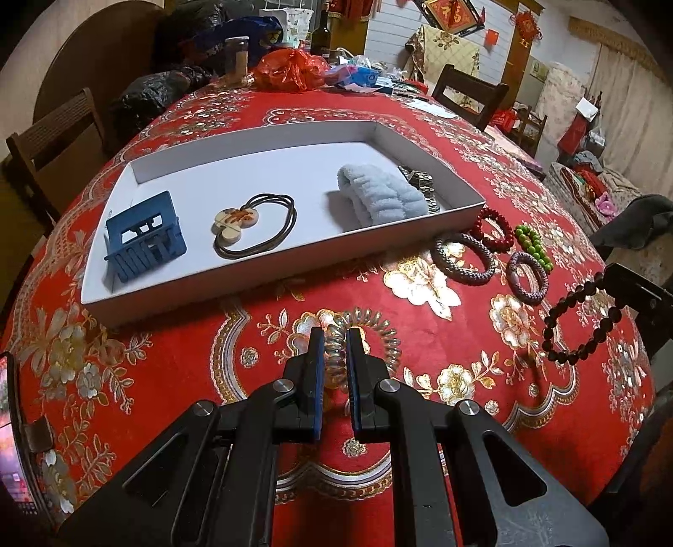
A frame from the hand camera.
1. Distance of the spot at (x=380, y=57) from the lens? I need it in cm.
197.9 cm or so.
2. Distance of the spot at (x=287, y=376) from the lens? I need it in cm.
8.8 cm or so.
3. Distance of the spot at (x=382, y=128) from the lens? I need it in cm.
31.9 cm or so.
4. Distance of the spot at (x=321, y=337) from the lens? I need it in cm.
11.3 cm or so.
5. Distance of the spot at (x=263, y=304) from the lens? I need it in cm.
16.0 cm or so.
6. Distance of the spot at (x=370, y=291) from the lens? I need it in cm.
17.5 cm or so.
